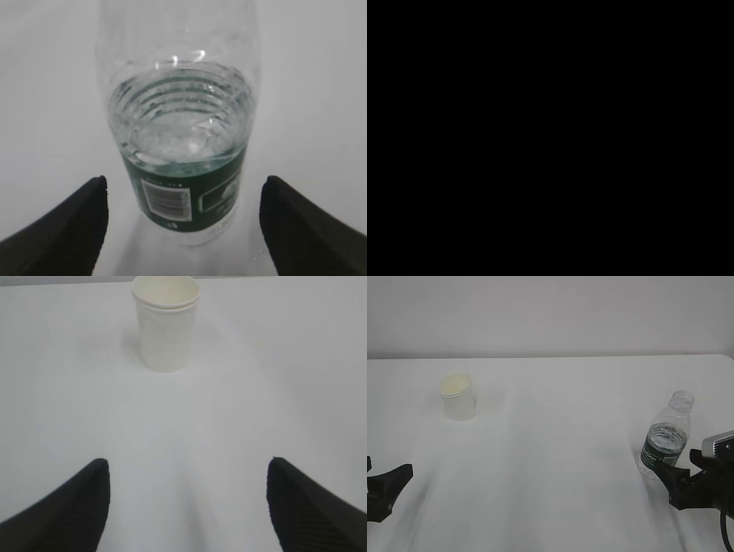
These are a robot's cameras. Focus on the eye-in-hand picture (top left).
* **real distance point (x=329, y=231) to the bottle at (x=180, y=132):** 0.156 meters.
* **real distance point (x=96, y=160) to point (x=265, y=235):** 0.139 meters.
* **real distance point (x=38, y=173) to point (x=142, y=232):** 0.092 meters.
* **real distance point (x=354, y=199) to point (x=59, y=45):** 0.318 meters.
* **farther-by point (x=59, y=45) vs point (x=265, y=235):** 0.206 meters.
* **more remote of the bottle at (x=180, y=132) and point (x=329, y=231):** The bottle at (x=180, y=132).
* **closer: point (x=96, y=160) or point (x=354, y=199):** Point (x=354, y=199).
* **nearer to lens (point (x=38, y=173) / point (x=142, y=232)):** Point (x=142, y=232).
